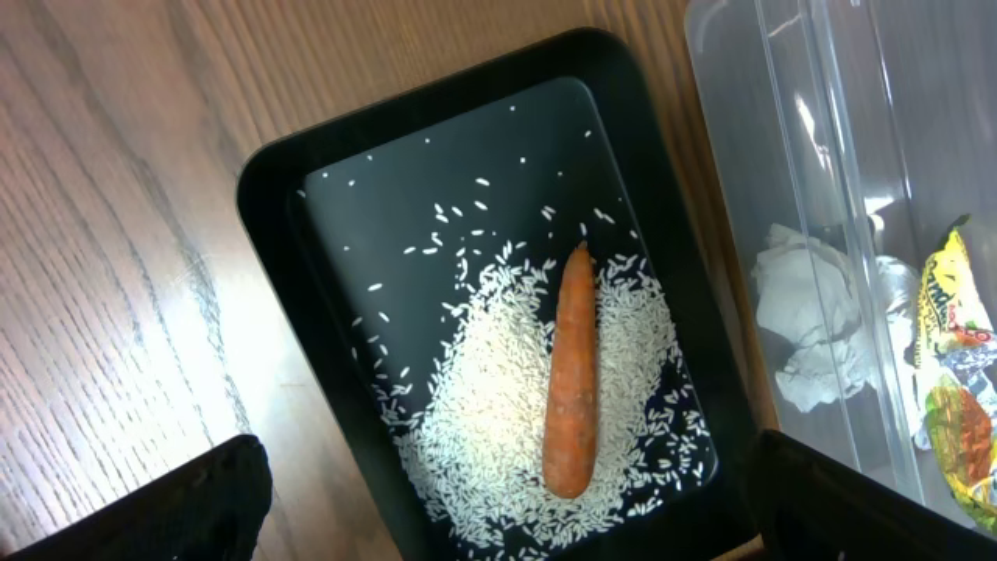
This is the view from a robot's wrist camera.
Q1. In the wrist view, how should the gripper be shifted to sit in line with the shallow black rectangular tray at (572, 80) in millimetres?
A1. right by 37 and up by 51

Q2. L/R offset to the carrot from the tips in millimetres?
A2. right by 36

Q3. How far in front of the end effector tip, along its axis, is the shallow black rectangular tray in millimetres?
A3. 210

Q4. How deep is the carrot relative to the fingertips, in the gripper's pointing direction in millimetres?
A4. 133

